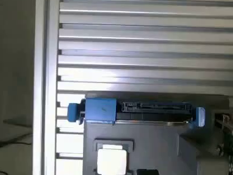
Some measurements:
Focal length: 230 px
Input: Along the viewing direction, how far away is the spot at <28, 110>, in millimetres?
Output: 1213
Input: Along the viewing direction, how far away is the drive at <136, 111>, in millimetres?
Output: 198
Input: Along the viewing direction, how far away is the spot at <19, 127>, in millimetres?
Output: 1217
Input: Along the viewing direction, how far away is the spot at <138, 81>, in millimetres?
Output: 356
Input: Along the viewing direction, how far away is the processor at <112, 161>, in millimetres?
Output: 329
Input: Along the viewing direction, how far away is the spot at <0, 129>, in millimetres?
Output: 1226
